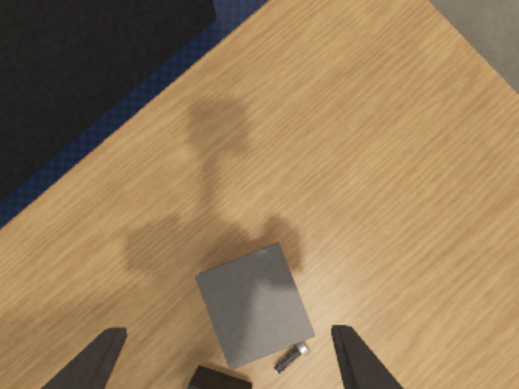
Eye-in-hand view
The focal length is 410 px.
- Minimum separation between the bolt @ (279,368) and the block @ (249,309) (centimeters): 0.6
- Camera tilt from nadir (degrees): 5
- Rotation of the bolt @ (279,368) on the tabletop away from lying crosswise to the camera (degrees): 41
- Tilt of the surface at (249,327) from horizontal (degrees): 0
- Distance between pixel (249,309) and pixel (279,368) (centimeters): 6.6
